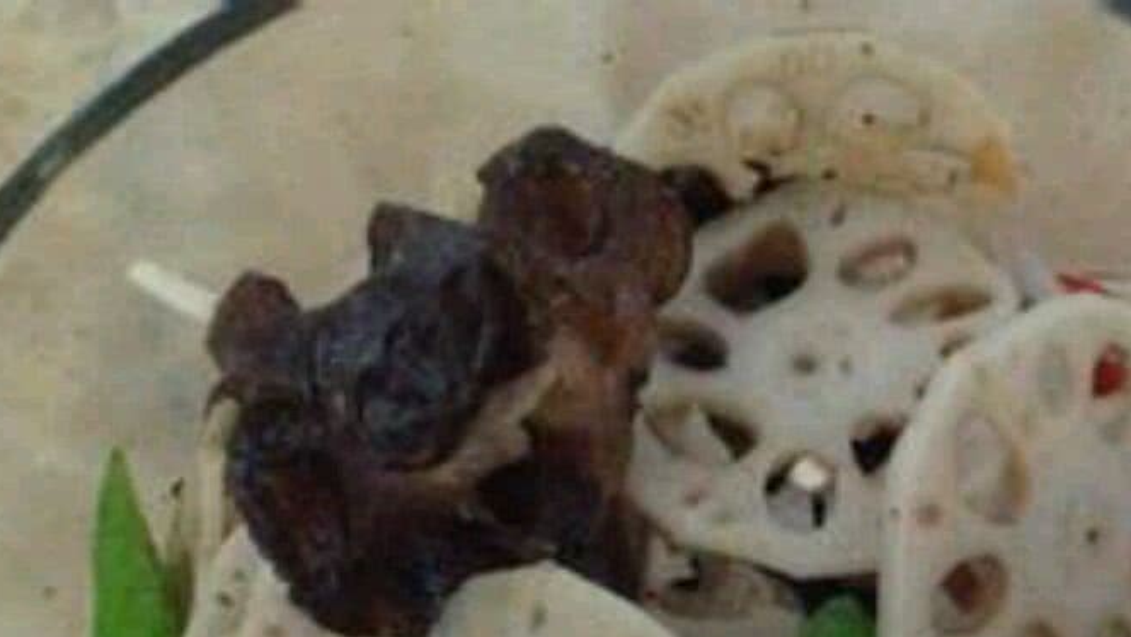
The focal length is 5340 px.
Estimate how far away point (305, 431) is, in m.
0.583
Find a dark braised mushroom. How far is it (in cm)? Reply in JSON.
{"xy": [436, 373], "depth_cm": 57.3}
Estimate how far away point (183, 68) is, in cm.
62.1
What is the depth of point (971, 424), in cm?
60.1
